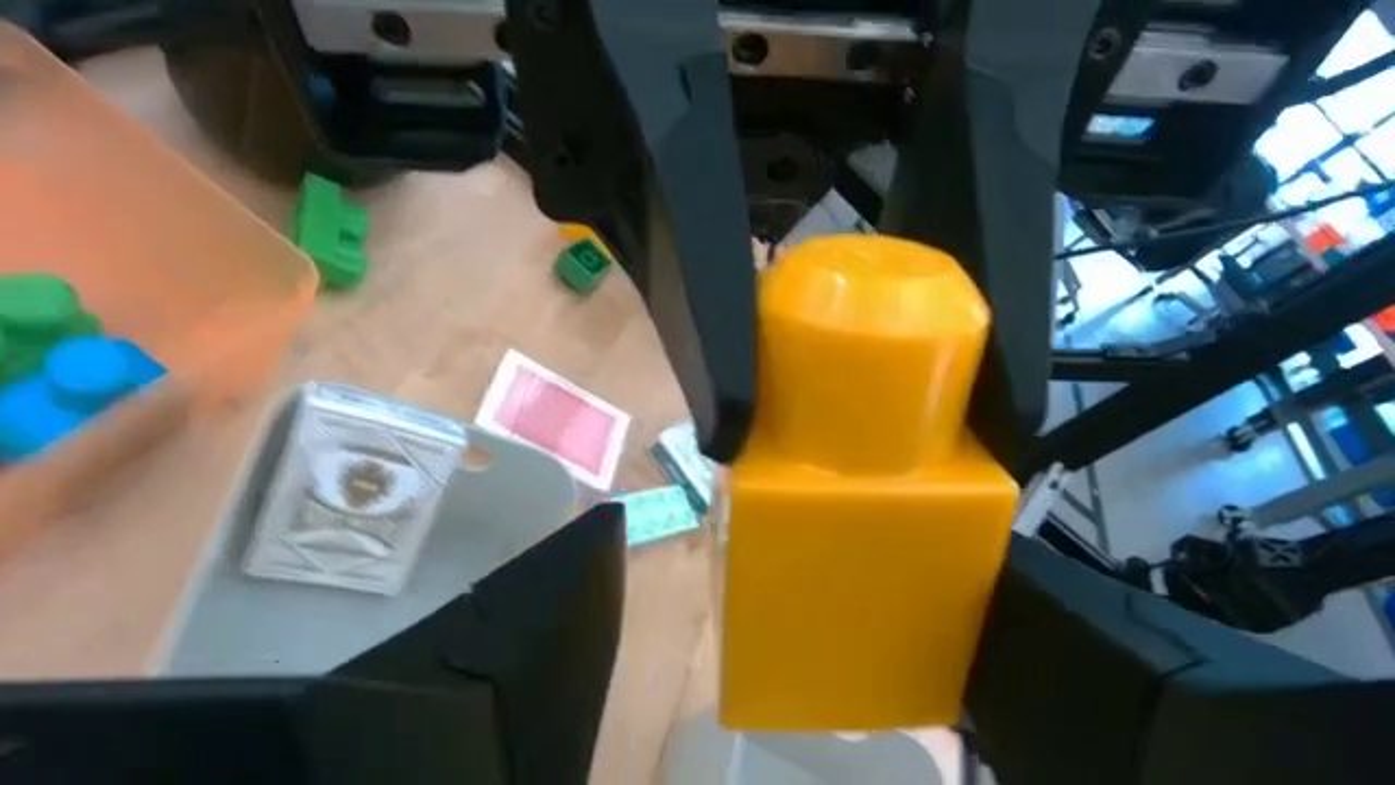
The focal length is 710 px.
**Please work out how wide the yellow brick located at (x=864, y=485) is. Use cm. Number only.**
3.1

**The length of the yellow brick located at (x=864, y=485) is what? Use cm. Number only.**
6.1

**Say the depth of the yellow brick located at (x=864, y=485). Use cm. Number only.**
7.6

